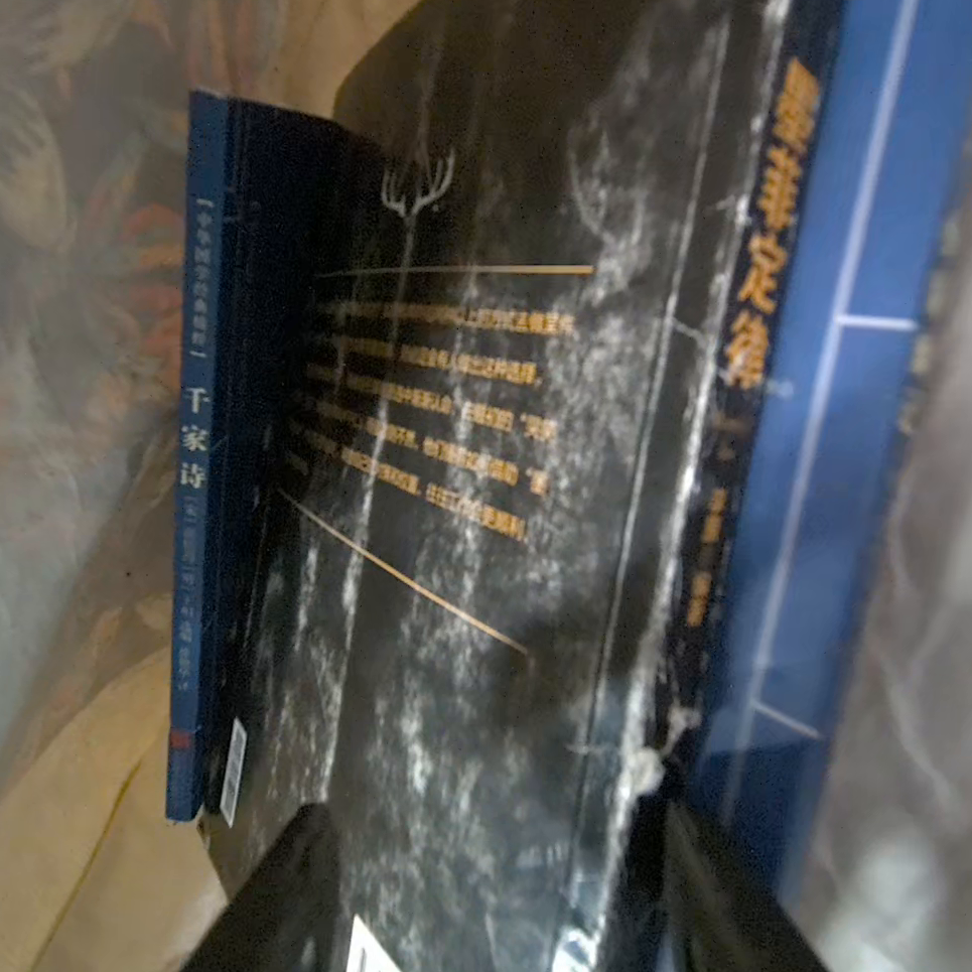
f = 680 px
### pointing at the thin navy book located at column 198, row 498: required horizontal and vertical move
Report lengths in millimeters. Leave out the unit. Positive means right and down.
[-78, -4]

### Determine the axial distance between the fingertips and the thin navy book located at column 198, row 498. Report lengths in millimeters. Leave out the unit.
85

